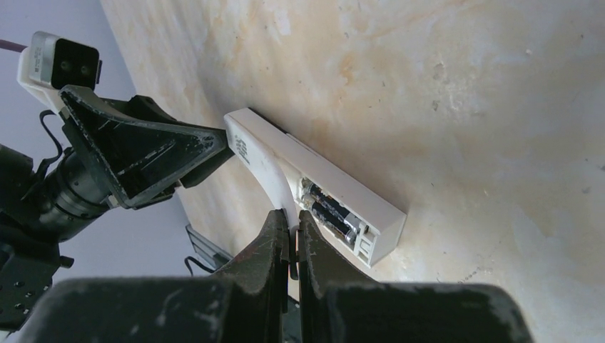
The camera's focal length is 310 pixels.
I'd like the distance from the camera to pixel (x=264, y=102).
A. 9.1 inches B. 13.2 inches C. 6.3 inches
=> A. 9.1 inches
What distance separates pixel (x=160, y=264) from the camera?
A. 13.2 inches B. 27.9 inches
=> B. 27.9 inches
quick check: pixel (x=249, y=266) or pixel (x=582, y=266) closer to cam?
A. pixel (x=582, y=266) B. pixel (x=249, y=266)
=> B. pixel (x=249, y=266)
